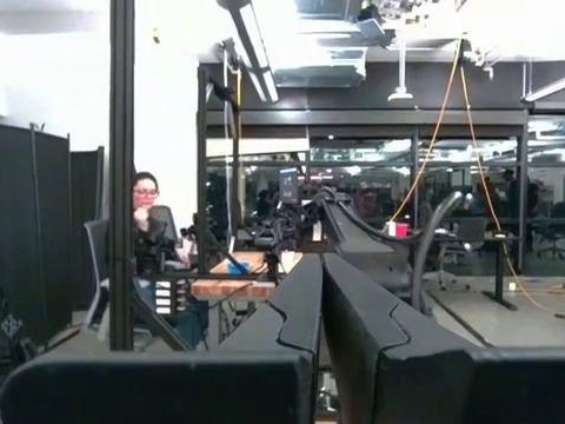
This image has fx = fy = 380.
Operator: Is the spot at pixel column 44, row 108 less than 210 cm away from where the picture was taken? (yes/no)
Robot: No.
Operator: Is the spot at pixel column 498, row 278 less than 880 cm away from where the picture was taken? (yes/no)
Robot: Yes.
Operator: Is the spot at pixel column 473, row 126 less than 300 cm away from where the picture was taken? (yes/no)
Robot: No.
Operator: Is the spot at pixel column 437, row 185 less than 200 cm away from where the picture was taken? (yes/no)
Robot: No.
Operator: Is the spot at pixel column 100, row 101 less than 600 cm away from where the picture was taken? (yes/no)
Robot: Yes.
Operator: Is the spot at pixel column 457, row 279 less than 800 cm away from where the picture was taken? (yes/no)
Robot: Yes.
